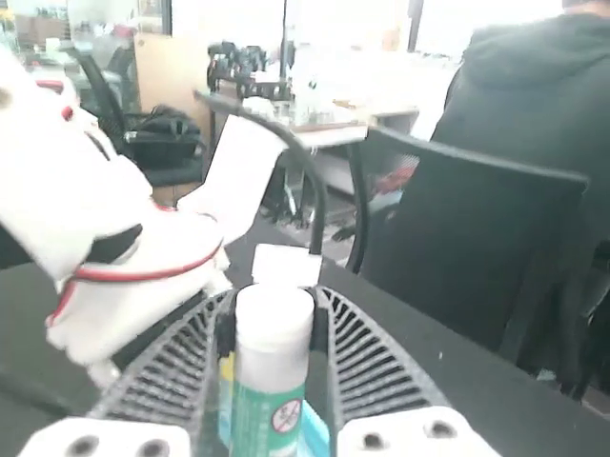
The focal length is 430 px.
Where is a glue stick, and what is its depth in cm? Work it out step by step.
Pixel: (274, 314)
Edges: (235, 369), (306, 372)
Size in pixels = √((306 − 235)² + (372 − 369)²) = 71 px
Real size ≈ 2.1 cm
Distance from the camera = focal length × real size / size in pixels = 430 × 2.1 / 71 = 12.7 cm
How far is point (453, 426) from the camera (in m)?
0.077
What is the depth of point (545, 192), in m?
0.636
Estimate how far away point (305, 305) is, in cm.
12.3
